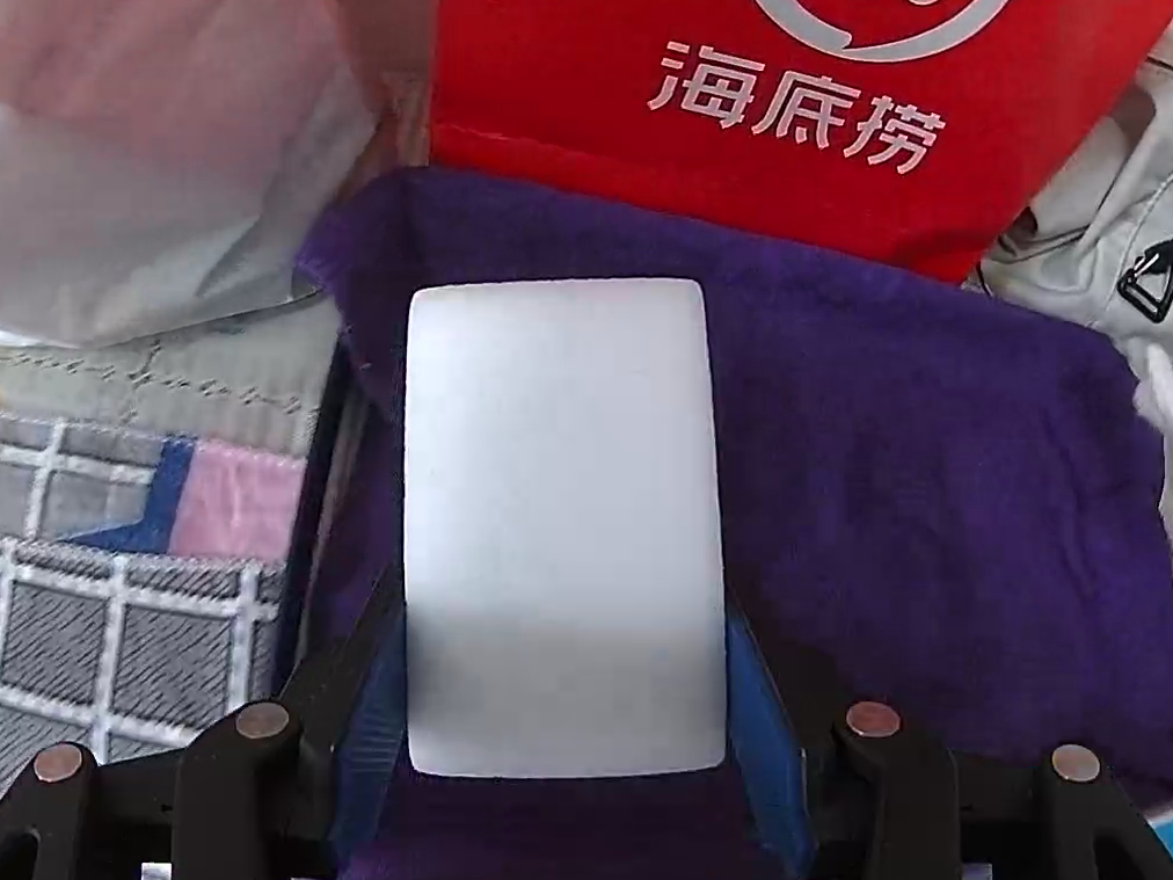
> need width of the white foam block
A rough figure will do.
about 2 inches
> Which is nearer to the camera, would you say: the white foam block or the purple towel?
the white foam block
> please estimate depth for the white plastic shopping bag at x=19, y=55
A rough figure will do.
about 4 inches
